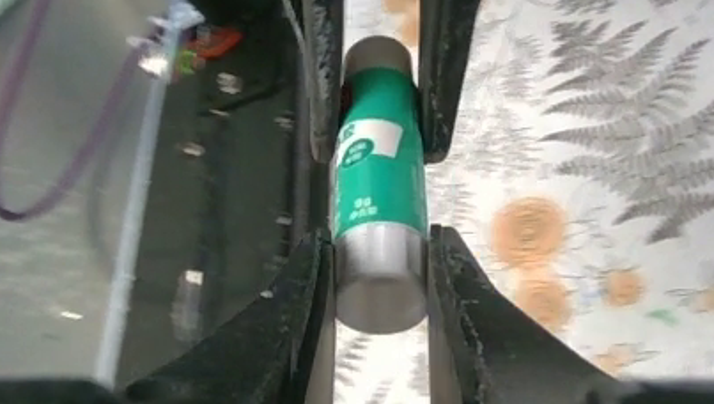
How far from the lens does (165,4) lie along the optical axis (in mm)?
665

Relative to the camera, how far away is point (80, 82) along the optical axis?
2.188 feet

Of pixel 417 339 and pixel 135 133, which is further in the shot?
pixel 135 133

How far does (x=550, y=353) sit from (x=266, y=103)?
18.18 inches

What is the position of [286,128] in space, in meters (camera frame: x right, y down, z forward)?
(-0.047, -0.050, 0.511)

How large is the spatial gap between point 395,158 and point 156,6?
1.864ft

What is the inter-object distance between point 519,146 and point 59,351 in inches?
12.77

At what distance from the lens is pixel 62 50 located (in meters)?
0.711

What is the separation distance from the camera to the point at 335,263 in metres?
0.134

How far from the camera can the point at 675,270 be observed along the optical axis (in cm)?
34.6

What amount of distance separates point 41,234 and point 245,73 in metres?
0.198

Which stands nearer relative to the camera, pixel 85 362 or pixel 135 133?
pixel 85 362

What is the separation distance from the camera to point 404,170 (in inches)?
6.12

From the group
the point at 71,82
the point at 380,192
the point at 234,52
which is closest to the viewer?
the point at 380,192

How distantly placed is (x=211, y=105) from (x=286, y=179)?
0.104 metres

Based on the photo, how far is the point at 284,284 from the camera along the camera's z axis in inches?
4.29

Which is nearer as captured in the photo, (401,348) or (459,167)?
(401,348)

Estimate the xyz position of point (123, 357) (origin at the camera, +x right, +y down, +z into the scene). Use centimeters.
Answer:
(-14.3, 9.4, 48.2)

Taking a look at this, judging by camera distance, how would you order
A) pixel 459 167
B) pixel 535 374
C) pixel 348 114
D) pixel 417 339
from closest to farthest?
pixel 535 374 → pixel 348 114 → pixel 417 339 → pixel 459 167

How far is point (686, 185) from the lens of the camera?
0.361 meters

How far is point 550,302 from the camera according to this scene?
1.209 feet

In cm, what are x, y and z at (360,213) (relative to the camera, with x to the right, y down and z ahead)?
(0.1, 0.2, 14.7)

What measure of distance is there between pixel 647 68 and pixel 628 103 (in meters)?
0.024
